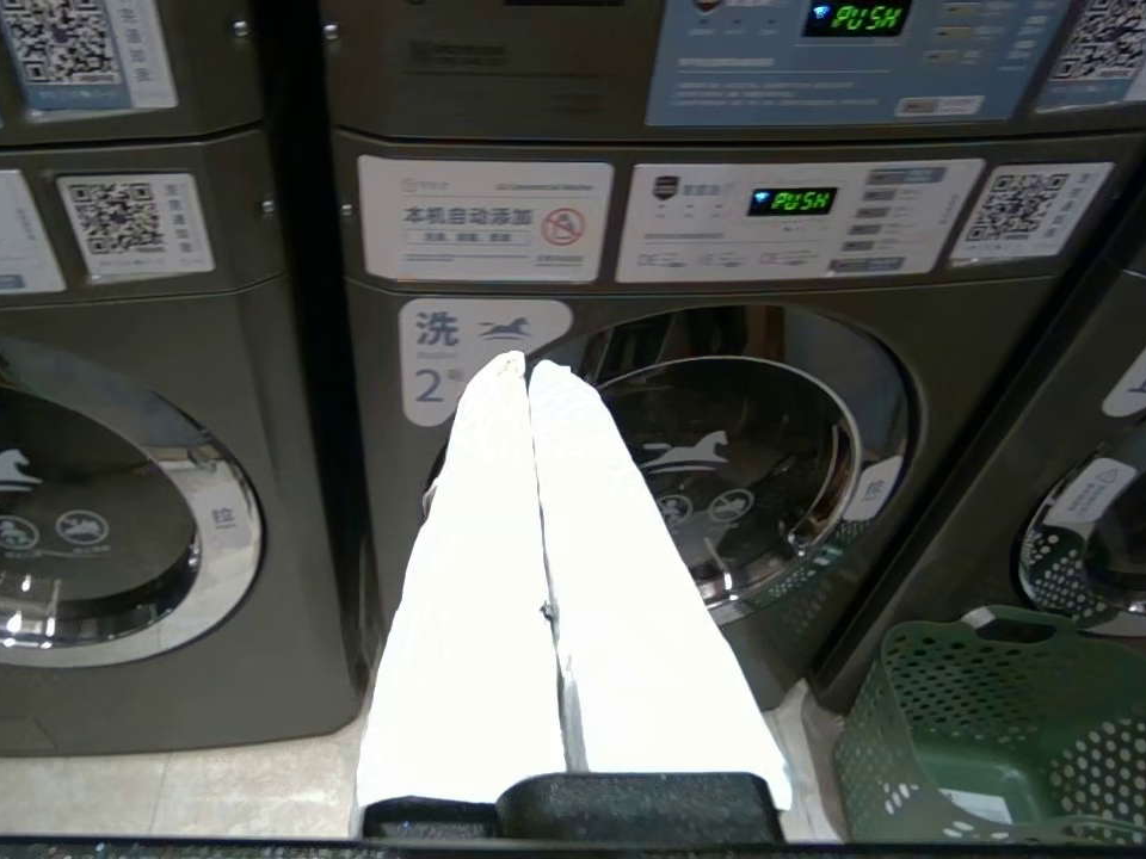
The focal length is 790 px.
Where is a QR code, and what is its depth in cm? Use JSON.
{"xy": [80, 55], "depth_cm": 51.8}
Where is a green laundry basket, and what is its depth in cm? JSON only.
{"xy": [1024, 737], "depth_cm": 120.9}
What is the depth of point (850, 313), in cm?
71.0
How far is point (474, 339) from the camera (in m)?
0.701
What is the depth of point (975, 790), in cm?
122.0
